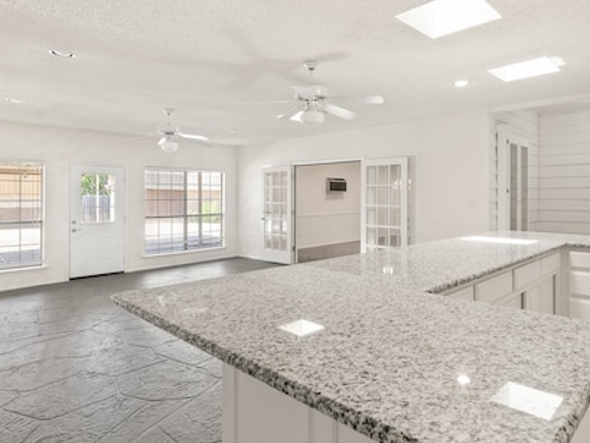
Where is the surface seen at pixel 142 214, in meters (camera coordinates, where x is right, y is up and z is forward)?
(-2.77, 0.15, 7.74)

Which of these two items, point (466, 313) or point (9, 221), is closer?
point (466, 313)

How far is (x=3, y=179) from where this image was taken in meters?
6.47

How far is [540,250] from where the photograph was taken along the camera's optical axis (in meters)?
2.61

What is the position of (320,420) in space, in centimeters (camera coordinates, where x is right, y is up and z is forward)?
(7, -49, 102)

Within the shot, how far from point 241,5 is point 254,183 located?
6.42 metres

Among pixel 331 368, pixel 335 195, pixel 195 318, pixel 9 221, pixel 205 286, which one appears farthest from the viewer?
pixel 335 195

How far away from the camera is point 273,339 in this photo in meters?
1.08

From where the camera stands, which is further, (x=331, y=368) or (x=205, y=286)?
(x=205, y=286)

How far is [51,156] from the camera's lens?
672 centimetres

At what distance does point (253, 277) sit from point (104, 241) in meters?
6.25

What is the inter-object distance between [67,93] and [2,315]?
268cm

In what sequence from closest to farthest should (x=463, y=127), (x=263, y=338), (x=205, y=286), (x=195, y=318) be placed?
(x=263, y=338)
(x=195, y=318)
(x=205, y=286)
(x=463, y=127)

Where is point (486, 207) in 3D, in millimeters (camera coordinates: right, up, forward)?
(2527, 190, 5085)

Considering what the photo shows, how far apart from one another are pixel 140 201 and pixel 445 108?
555 cm

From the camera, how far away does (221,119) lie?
591 cm

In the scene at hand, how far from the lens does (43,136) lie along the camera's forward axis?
21.8 ft

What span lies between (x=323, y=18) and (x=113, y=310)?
422 centimetres

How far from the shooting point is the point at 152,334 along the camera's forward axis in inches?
168

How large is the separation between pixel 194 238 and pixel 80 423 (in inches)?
240

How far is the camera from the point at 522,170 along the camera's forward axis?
19.1 ft

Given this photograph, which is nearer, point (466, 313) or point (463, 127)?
point (466, 313)

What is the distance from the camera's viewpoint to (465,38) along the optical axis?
2735mm
